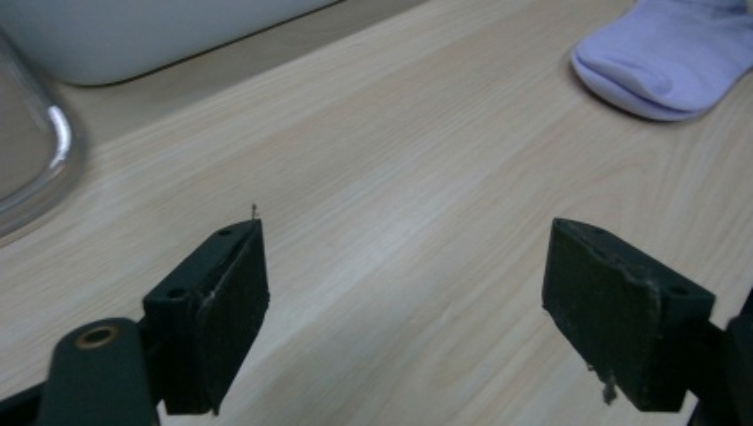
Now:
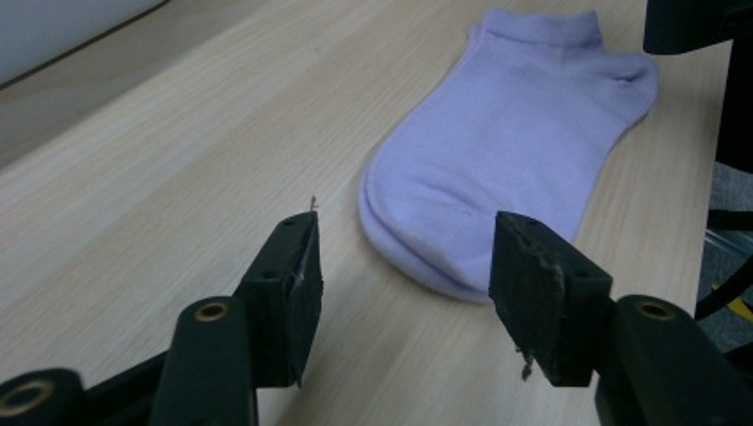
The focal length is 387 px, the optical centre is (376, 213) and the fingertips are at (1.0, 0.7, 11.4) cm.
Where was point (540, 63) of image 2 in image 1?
[694, 14]
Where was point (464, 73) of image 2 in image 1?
[634, 15]
